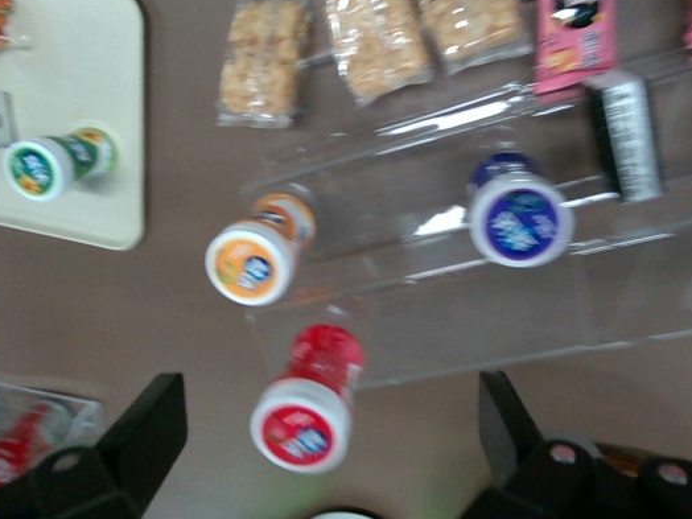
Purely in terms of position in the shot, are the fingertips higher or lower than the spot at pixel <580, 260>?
lower

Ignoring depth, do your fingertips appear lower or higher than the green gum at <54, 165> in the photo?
lower

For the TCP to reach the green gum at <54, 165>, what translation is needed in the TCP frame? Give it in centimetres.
left by 26.4 cm; up by 4.9 cm; forward by 28.9 cm

